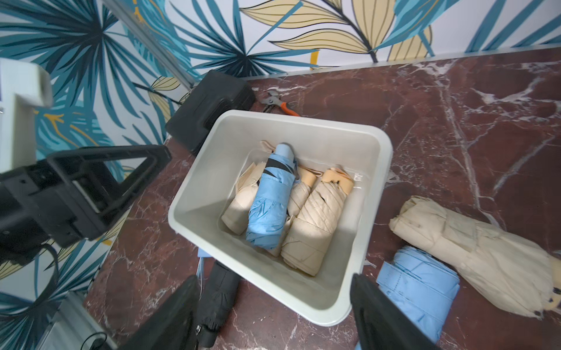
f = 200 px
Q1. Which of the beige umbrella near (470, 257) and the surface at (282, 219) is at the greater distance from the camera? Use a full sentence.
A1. In this photo, of the beige umbrella near (470, 257) and the surface at (282, 219), the more distant one is the surface at (282, 219).

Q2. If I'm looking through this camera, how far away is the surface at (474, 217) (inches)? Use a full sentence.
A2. Relative to the camera, the surface at (474, 217) sits at a depth of 11.3 in.

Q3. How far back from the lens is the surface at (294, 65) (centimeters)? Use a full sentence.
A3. The surface at (294, 65) is at a depth of 56.8 cm.

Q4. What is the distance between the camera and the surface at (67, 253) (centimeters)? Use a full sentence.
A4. The estimated depth of the surface at (67, 253) from the camera is 55.3 cm.

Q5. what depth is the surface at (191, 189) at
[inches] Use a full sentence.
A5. The camera is separated from the surface at (191, 189) by 13.4 in.

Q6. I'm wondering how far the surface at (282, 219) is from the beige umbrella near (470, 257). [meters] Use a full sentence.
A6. The distance separating the beige umbrella near (470, 257) and the surface at (282, 219) is roughly 0.241 m.

